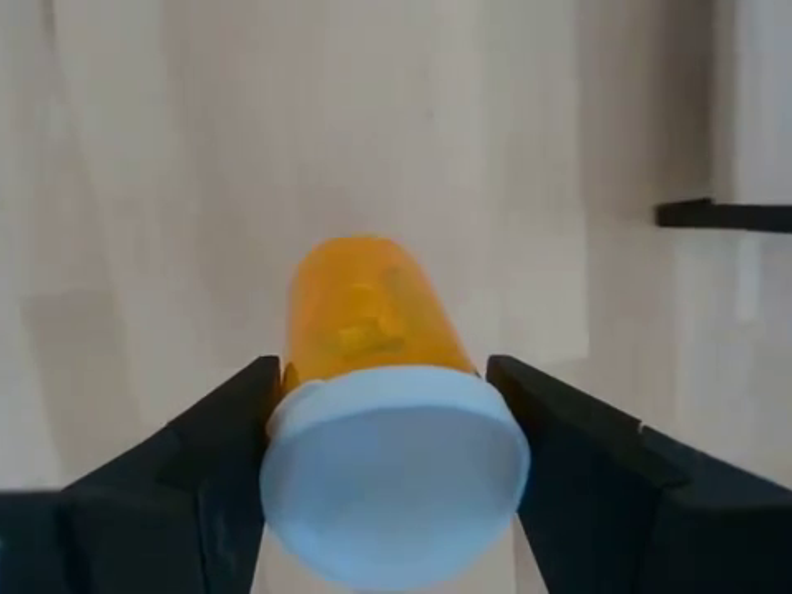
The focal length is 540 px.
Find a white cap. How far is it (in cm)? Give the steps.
Position in the image: (396, 464)
Opposite edges: (261, 478), (525, 478)
Apparent size = 525 − 261 = 264 px
Actual size ≈ 4.2 cm
Depth = focal length × actual size / apparent size = 540 × 4.2 / 264 = 8.6 cm
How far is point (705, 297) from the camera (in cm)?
27.6
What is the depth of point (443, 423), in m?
0.078
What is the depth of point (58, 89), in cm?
23.7
